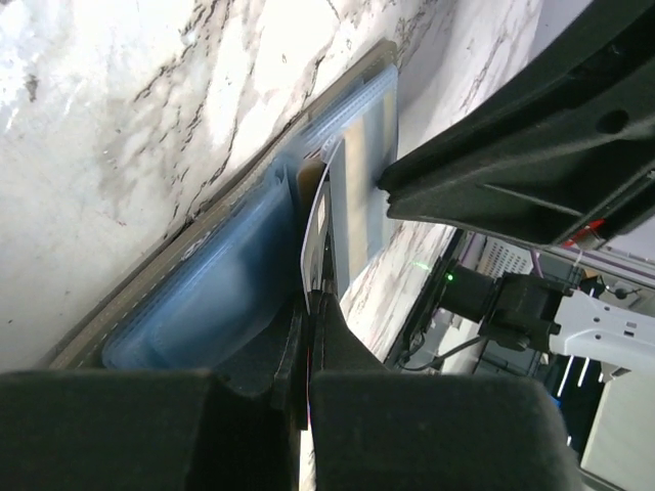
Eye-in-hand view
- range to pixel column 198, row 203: 10 cm
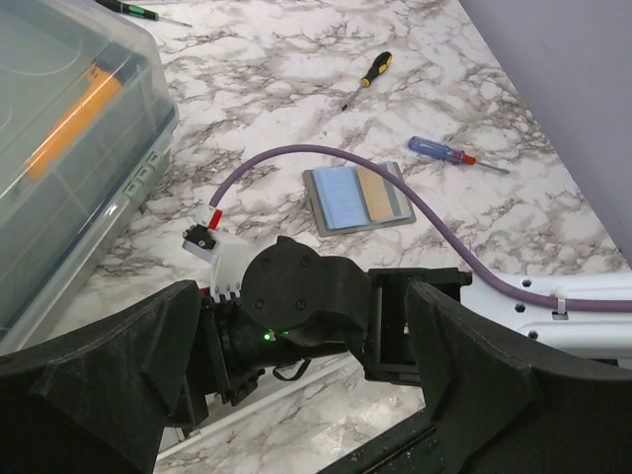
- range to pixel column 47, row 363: 7 cm
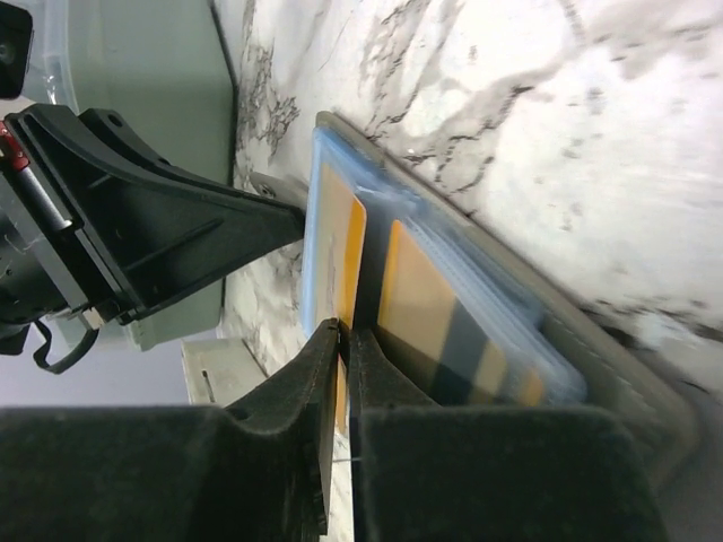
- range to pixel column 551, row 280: 9 cm
